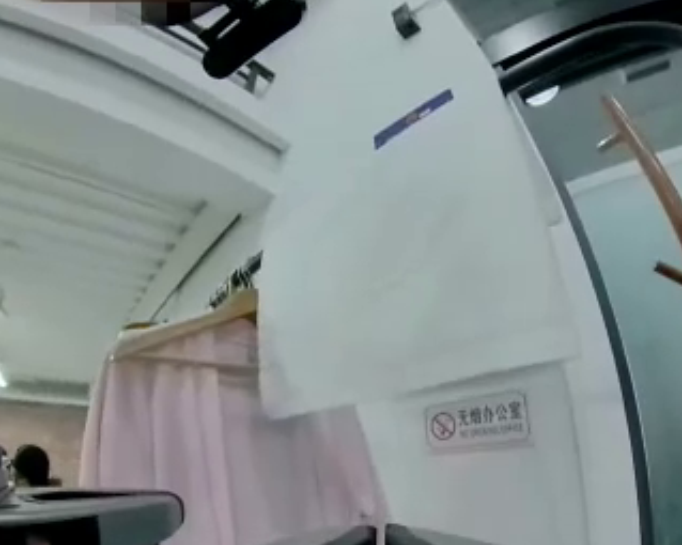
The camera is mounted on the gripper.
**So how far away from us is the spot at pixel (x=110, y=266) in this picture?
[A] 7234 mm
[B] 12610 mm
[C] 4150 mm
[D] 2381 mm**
[D] 2381 mm

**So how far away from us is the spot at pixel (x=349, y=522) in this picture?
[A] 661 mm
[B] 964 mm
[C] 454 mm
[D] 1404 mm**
[C] 454 mm

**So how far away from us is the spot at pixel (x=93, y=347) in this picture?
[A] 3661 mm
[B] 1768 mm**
[A] 3661 mm

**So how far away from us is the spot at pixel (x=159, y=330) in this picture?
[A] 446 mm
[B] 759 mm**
[A] 446 mm

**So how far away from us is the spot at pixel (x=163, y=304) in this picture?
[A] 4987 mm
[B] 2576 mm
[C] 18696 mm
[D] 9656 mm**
[B] 2576 mm

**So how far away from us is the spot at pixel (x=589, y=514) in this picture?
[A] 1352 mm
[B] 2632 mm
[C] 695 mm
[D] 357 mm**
[D] 357 mm

